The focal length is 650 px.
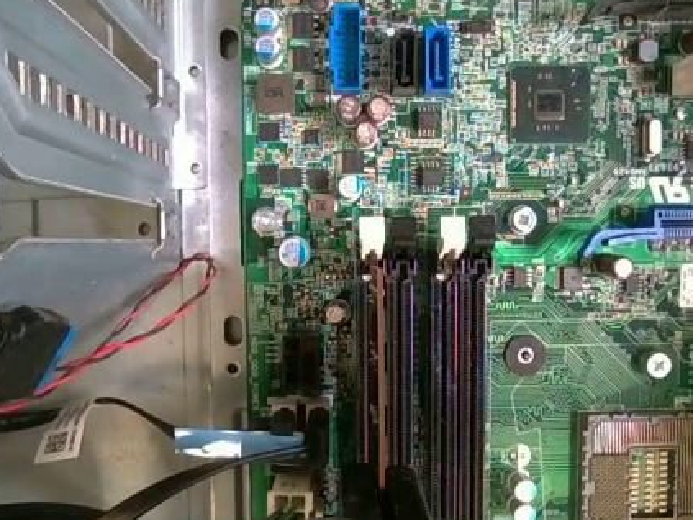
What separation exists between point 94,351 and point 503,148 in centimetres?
13.1

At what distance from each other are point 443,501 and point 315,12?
0.14 metres

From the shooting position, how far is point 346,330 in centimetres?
18.3

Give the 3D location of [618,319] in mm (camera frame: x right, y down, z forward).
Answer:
(79, 17, 188)

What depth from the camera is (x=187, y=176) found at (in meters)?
0.19

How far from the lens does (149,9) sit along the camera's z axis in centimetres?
16.1

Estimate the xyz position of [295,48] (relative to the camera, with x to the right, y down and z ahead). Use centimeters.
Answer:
(-1.4, -5.8, 18.1)

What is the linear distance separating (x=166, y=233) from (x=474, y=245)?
81 mm

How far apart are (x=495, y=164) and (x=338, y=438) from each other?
89 mm

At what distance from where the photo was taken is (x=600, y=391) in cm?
18.8

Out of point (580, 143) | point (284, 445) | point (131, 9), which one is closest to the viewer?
point (131, 9)

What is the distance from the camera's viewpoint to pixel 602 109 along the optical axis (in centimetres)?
18.6

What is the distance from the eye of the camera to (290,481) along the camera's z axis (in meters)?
0.18

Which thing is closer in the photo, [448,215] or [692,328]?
[448,215]

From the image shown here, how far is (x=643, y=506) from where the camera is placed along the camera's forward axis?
0.19m

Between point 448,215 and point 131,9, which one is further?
point 448,215

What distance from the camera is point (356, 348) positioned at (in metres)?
0.18

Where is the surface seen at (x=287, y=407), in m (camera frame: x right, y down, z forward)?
(-0.016, 0.041, 0.179)

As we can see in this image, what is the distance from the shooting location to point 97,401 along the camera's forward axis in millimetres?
189

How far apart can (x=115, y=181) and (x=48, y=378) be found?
0.205ft

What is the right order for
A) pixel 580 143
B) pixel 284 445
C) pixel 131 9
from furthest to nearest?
1. pixel 580 143
2. pixel 284 445
3. pixel 131 9

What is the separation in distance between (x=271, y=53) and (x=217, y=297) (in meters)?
0.07
